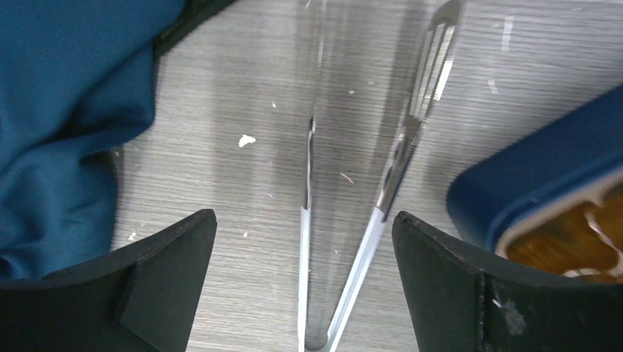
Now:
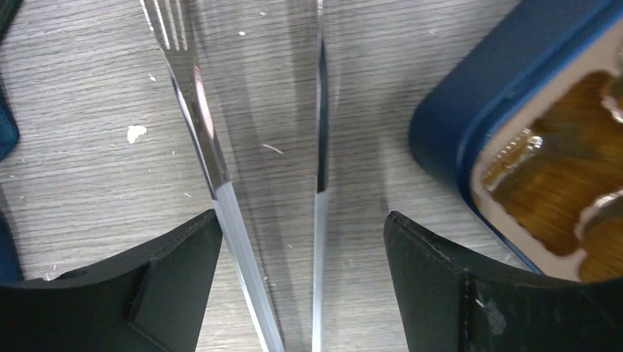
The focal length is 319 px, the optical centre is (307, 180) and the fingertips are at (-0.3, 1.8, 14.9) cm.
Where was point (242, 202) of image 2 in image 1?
[311, 211]
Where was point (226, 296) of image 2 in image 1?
[273, 278]
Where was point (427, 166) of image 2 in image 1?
[457, 220]
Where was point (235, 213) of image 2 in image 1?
[308, 220]
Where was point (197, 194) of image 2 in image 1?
[278, 197]
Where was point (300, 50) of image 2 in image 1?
[389, 114]
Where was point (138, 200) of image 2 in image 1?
[230, 190]
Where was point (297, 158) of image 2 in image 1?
[363, 189]
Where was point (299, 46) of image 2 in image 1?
[389, 112]
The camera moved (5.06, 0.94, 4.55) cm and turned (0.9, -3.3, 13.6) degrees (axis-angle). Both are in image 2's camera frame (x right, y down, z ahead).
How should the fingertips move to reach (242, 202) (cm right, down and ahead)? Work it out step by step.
Same point in image 1: (311, 211)
Lens distortion: small
With the camera's turn undone = (311, 211) rotated by (-0.9, 3.3, -13.6) degrees = (337, 212)
Shift in x = 337 - 242 = 95 px
Pixels from centre = 337 - 307 = 30 px
Depth = (focal length × move right - pixels from centre × move ahead) / shift = (319 × 5.06 - 30 × 4.55) / 95 = (1614.14 - 136.5) / 95 = 1477.64 / 95 = 15.6 cm
Right of the camera = (x - centre x) × depth / focal length = (242 - 307) × 15.6 / 319 = -3.2 cm
Down from the camera = (y - centre y) × depth / focal length = (202 - 180) × 15.6 / 319 = 1.1 cm
Offset = (right, down, depth) - fingertips = (-3.2, 1.1, 15.6) - (-0.3, 1.8, 14.9) = (-2.9, -0.7, 0.7) cm
Is that point where the fingertips would close? maybe
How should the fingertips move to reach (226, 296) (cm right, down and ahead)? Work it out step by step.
Same point in image 1: (273, 278)
Lens distortion: small
With the camera's turn undone = (273, 278) rotated by (-0.9, 3.3, -13.6) degrees = (316, 286)
Shift in x = 316 - 226 = 90 px
Pixels from centre = 316 - 307 = 9 px
Depth = (focal length × move right - pixels from centre × move ahead) / shift = (319 × 5.06 - 9 × 4.55) / 90 = (1614.14 - 40.95) / 90 = 1573.19 / 90 = 17.5 cm
Right of the camera = (x - centre x) × depth / focal length = (226 - 307) × 17.5 / 319 = -4.4 cm
Down from the camera = (y - centre y) × depth / focal length = (296 - 180) × 17.5 / 319 = 6.4 cm
Offset = (right, down, depth) - fingertips = (-4.4, 6.4, 17.5) - (-0.3, 1.8, 14.9) = (-4.1, 4.6, 2.6) cm
Is that point where the fingertips would close? no
